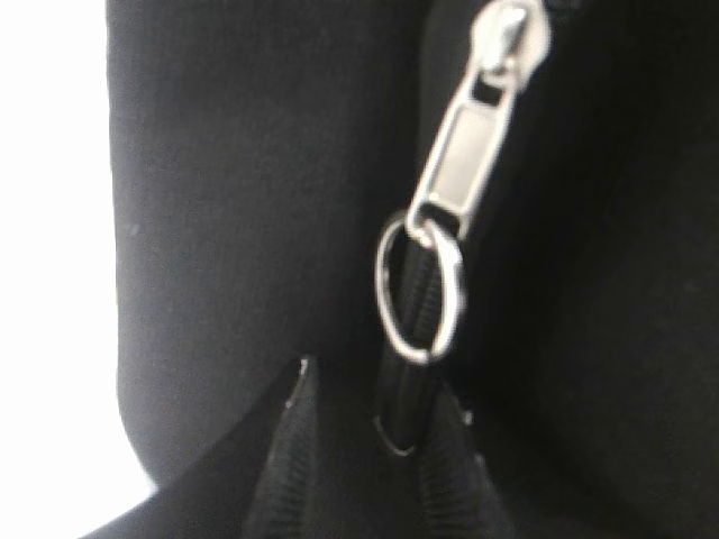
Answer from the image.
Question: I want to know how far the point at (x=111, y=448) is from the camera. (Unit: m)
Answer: 0.16 m

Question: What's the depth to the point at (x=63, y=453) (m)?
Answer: 0.15 m

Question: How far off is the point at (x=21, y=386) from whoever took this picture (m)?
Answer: 0.17 m

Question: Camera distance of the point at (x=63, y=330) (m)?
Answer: 0.18 m

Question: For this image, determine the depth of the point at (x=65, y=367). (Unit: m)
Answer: 0.17 m

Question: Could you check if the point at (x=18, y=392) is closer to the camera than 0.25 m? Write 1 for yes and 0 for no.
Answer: 1

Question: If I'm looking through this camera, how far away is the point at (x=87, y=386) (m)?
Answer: 0.17 m

